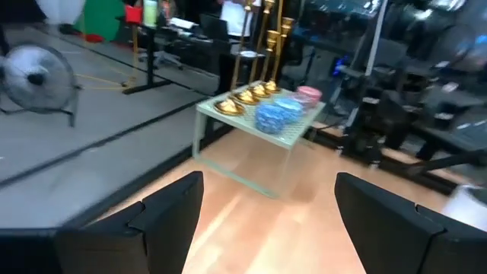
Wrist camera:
I'm wondering whether the round blue patterned tin at column 269, row 117 is less wide than 3 centimetres.

nope

From this vantage point, how far off is the round blue patterned tin at column 269, row 117?

46.8 centimetres

Checking: how far is the shiny gold candlestick cup at column 271, row 87 from my camera right now?

69.5 centimetres

